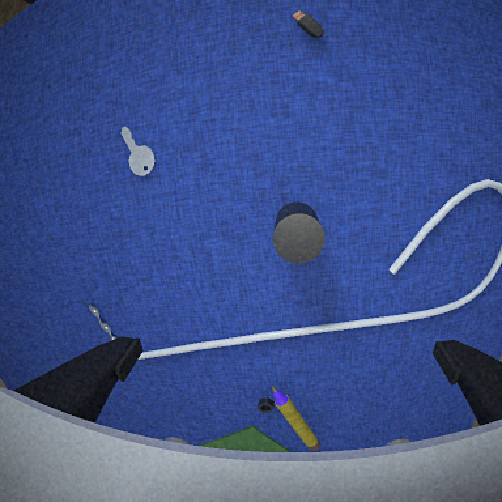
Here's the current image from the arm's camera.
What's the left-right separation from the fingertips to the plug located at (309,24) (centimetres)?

right: 1.5 centimetres

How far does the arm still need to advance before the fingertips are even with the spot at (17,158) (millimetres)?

142 millimetres

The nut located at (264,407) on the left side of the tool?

yes

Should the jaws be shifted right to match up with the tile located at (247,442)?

no

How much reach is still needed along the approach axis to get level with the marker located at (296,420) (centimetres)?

12.3 centimetres

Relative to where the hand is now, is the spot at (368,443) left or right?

right

